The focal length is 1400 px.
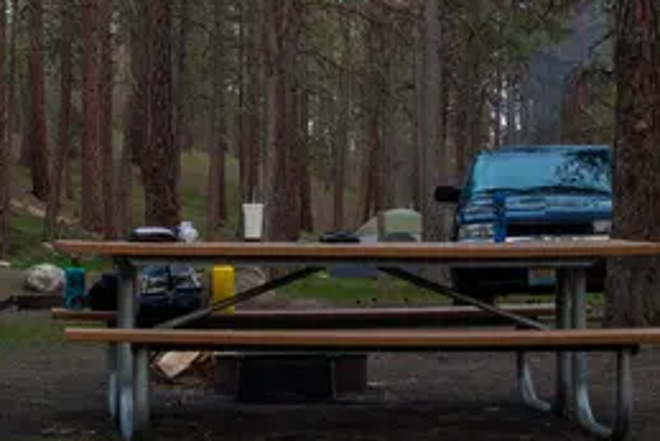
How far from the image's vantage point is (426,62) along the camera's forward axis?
2236 cm

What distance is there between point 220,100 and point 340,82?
373 cm

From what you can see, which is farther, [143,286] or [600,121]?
[600,121]

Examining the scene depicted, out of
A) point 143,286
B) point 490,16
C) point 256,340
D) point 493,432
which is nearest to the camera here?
point 256,340

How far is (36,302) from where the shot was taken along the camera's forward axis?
16.8m

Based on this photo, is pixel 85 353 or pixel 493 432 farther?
pixel 85 353

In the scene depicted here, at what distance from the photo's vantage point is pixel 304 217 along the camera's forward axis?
41791 mm

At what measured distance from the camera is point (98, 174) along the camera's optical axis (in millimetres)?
31767

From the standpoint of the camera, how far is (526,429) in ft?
25.1

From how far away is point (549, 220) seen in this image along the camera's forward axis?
15606 mm

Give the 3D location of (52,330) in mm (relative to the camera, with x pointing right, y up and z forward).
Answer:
(-2767, -1094, 13807)

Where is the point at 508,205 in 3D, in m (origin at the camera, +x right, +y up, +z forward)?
(1.98, 0.17, 15.80)

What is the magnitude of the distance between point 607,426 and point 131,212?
32711 mm

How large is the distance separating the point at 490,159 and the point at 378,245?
1043cm

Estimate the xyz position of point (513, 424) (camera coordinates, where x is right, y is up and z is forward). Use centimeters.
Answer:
(101, -112, 786)

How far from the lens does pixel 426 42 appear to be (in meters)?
22.4

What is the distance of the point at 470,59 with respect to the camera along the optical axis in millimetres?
29812

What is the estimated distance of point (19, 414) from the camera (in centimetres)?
790

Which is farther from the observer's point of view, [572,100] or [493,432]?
[572,100]

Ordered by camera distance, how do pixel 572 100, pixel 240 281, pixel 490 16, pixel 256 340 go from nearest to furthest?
pixel 256 340 < pixel 240 281 < pixel 490 16 < pixel 572 100

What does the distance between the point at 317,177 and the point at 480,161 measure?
47328 mm

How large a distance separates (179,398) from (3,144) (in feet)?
49.9

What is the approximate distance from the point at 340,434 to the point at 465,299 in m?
0.96
